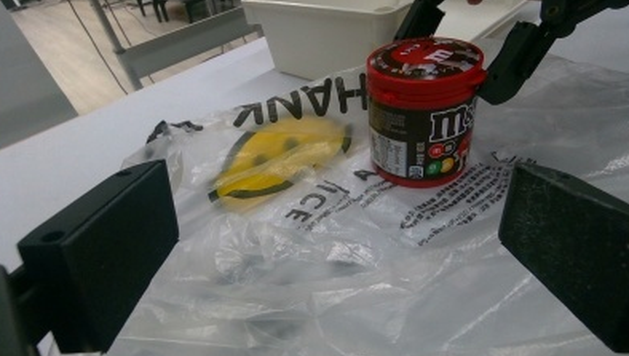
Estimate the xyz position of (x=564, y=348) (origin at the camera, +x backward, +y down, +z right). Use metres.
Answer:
(-0.133, 0.067, 0.097)

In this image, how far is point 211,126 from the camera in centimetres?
23.4

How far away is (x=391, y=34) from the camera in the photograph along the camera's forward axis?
0.877 feet

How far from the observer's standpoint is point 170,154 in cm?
22.5

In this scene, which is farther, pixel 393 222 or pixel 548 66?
pixel 548 66

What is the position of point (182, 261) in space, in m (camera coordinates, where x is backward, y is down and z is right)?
(-0.197, 0.048, -0.076)

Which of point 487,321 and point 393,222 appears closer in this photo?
point 487,321

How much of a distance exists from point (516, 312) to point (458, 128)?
9.8cm

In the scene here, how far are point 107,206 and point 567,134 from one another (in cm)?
26.6

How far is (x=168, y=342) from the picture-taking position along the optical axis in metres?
0.16

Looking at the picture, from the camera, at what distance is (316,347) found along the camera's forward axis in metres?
0.15

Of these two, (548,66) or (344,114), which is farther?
(548,66)

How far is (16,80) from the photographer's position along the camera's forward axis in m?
1.00

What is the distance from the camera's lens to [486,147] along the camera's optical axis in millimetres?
235

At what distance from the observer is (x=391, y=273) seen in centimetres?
16.9

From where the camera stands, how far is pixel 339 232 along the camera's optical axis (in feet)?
0.64

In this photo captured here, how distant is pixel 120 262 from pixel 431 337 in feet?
0.42

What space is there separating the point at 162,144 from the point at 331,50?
0.17 m

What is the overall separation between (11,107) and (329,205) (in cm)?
123.3

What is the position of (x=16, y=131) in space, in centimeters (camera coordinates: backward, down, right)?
(-104.1, -14.2, -90.8)

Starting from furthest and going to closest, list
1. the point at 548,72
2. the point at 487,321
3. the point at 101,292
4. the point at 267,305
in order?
1. the point at 548,72
2. the point at 267,305
3. the point at 487,321
4. the point at 101,292

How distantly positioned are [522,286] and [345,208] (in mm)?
98

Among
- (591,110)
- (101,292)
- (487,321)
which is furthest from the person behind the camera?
(591,110)
